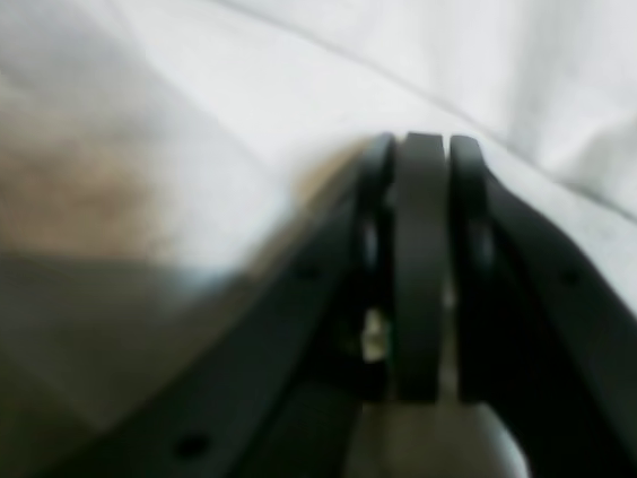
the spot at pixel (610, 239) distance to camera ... 0.110 m
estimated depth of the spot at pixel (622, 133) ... 0.109 m
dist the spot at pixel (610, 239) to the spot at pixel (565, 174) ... 0.015 m
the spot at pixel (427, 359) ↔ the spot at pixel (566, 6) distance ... 0.071 m
